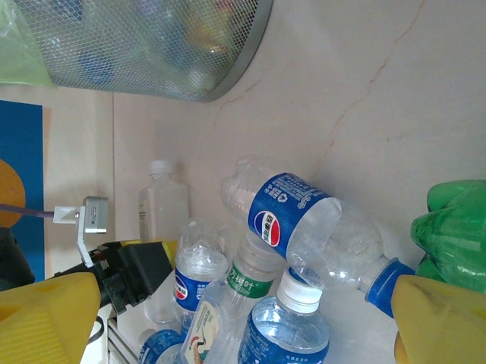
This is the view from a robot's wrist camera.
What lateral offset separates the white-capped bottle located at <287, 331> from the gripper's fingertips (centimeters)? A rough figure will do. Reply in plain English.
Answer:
Relative to the jaws, the side-to-side position of the white-capped bottle located at <287, 331> is 3 centimeters to the right.
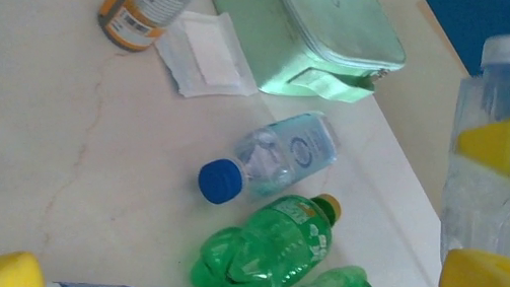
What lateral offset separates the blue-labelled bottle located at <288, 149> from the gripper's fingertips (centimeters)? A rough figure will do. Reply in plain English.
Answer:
Relative to the jaws, the side-to-side position of the blue-labelled bottle located at <288, 149> is 4 centimeters to the right.
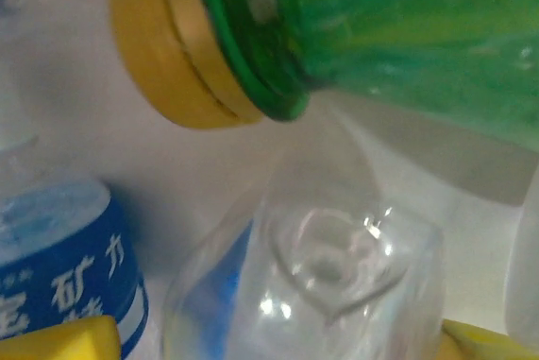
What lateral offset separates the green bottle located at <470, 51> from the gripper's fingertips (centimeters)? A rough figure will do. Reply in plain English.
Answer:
Relative to the jaws, the side-to-side position of the green bottle located at <470, 51> is 4 centimeters to the right.
